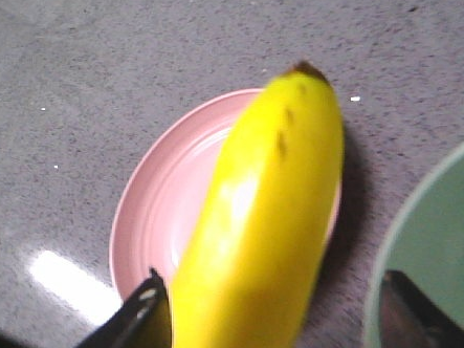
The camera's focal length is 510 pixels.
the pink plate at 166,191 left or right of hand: left
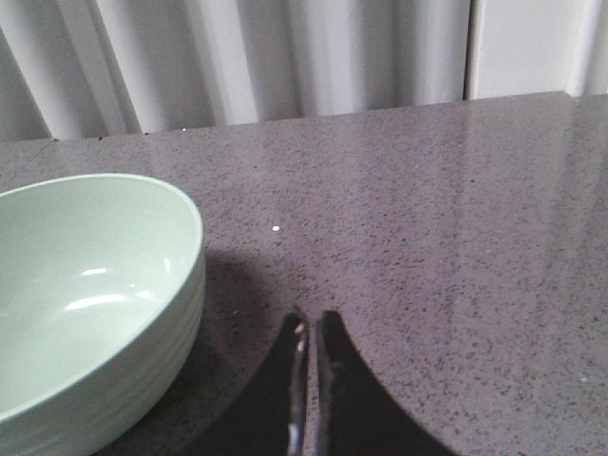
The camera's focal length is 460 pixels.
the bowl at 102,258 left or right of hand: left
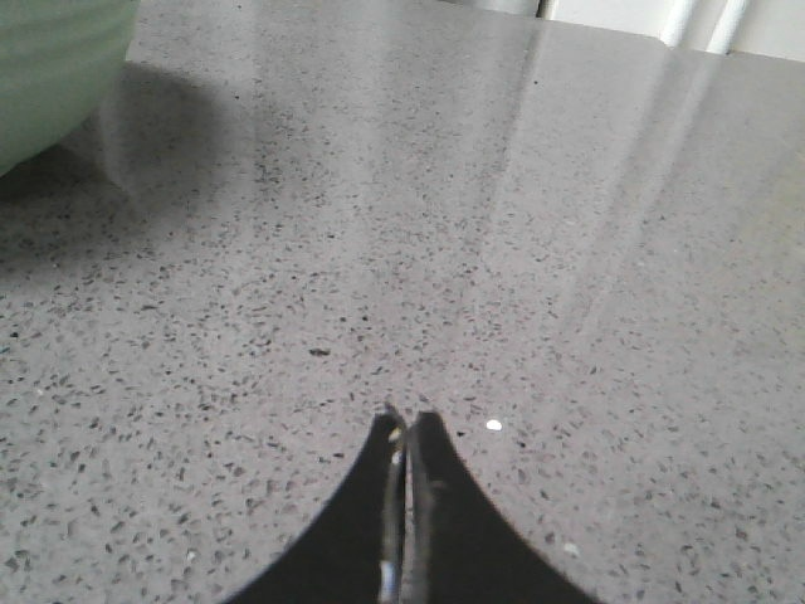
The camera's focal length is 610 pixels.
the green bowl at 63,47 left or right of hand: left
